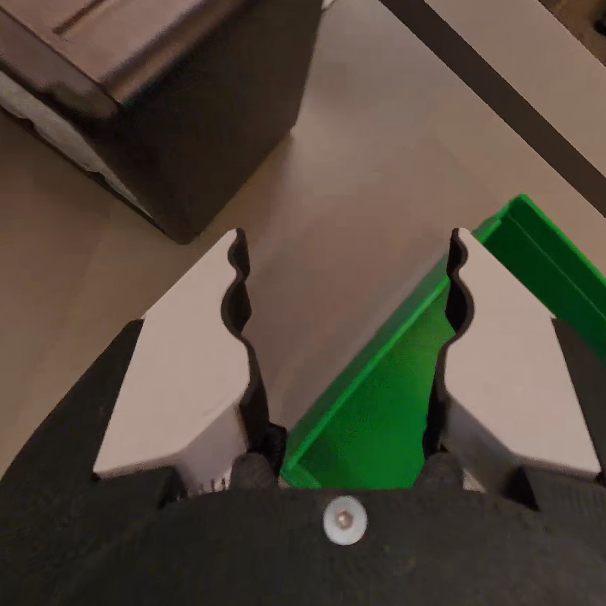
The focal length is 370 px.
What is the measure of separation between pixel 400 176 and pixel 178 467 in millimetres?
373

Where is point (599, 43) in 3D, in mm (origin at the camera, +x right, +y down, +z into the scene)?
(1202, -1047, 1240)

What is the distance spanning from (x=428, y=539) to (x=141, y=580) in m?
0.035

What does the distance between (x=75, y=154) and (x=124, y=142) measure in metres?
0.124

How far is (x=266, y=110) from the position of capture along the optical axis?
0.257 metres

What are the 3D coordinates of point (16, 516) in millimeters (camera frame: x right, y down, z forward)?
(-40, 29, 62)

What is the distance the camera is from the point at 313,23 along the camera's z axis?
8.39 inches

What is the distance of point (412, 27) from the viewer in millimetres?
389

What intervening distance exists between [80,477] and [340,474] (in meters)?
0.320

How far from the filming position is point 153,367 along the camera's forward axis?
3.24 inches

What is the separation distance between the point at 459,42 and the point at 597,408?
0.494 m

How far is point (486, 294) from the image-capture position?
9.2 cm

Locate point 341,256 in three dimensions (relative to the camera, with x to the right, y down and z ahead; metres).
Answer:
(0.042, -0.049, 0.364)

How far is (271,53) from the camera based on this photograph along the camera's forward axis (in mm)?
199

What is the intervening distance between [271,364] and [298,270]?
9.0 centimetres

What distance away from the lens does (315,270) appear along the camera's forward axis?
1.181 feet

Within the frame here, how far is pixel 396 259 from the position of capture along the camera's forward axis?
371 millimetres

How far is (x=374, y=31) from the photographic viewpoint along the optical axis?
1.257 ft
